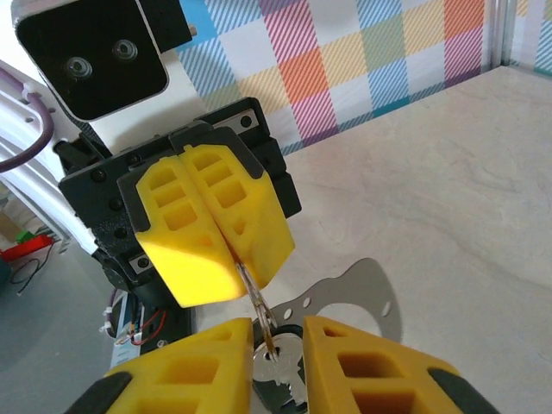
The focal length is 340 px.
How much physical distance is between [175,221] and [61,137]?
0.793 feet

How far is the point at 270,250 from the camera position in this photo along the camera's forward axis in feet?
0.365

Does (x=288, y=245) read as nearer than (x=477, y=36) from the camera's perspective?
Yes

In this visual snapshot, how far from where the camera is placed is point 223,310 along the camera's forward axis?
18.13 inches

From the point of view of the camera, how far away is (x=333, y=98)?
28.56 inches

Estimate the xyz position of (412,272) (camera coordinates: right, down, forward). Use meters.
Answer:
(0.171, 0.078, 0.411)

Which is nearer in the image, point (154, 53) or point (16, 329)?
point (154, 53)

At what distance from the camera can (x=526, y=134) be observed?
1.720 feet

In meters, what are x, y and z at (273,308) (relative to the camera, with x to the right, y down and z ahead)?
(0.002, 0.130, 0.438)

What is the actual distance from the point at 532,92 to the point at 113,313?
0.803m

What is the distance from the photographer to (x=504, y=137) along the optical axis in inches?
21.05

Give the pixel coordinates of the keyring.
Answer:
(259, 300)

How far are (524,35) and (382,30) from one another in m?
0.288

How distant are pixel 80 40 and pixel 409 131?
0.613 m

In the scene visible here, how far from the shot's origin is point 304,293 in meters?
0.439

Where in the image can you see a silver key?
(279, 366)

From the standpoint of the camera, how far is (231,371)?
6.4 centimetres

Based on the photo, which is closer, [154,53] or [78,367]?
[154,53]

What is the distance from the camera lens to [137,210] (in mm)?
119
